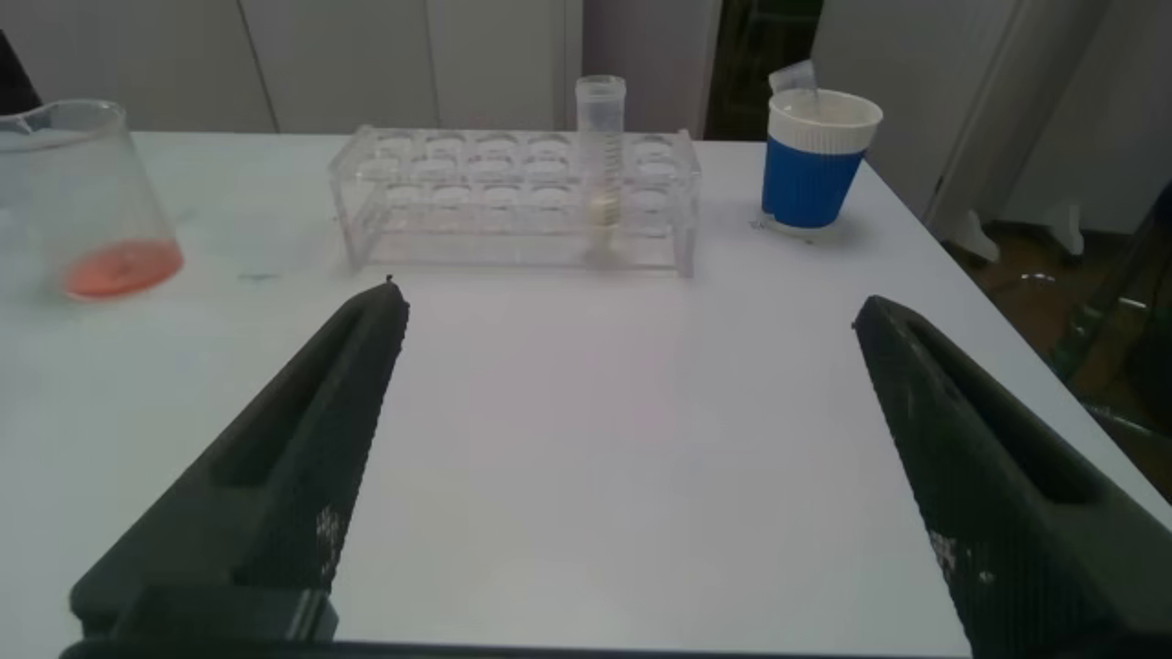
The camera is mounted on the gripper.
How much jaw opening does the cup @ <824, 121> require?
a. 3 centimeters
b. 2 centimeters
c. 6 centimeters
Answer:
c. 6 centimeters
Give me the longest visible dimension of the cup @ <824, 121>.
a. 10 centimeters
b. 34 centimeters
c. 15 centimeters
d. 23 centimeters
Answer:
a. 10 centimeters
